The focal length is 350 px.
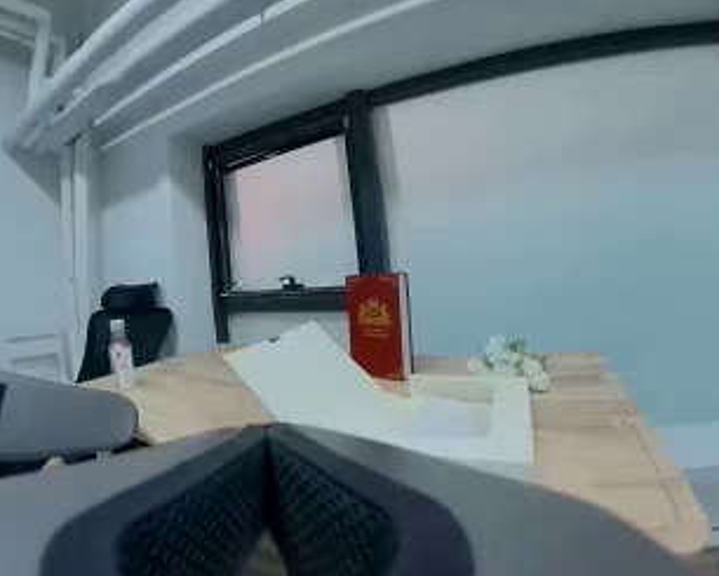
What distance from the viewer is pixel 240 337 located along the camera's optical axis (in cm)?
185.2

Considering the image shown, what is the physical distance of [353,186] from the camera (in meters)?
1.486

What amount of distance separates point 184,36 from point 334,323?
4.514 feet

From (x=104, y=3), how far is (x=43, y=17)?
19.41 inches

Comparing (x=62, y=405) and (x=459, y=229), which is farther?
(x=459, y=229)

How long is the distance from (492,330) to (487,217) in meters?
0.434

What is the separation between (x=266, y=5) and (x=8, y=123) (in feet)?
6.290

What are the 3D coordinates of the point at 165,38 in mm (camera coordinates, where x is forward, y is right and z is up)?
(1034, -708, 974)

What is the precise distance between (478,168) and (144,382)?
1422 millimetres

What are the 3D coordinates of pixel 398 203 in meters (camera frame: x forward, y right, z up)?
(1.510, 0.172, 0.355)

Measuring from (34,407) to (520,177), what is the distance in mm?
1510

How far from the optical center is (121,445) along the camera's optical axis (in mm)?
113

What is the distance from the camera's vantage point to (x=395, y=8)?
1097 millimetres

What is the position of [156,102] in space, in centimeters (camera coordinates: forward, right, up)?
(148.9, -102.7, 97.7)

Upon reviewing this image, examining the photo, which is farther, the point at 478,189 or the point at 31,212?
the point at 31,212

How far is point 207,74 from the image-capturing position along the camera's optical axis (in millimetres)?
1354

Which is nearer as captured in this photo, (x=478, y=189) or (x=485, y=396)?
(x=485, y=396)

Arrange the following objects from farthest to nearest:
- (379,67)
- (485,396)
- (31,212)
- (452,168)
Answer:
(31,212), (452,168), (379,67), (485,396)

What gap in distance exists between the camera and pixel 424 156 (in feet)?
4.761

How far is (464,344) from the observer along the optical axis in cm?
146.8

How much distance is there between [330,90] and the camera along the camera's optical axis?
1386 millimetres

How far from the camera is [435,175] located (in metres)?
1.441

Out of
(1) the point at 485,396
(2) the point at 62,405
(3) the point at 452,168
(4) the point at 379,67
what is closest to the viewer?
(2) the point at 62,405
